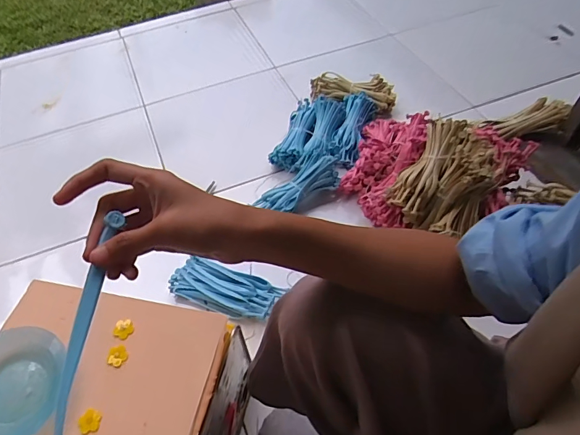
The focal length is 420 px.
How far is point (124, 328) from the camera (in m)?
0.509
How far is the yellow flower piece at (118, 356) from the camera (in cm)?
49.3
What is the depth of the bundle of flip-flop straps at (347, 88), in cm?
108.7
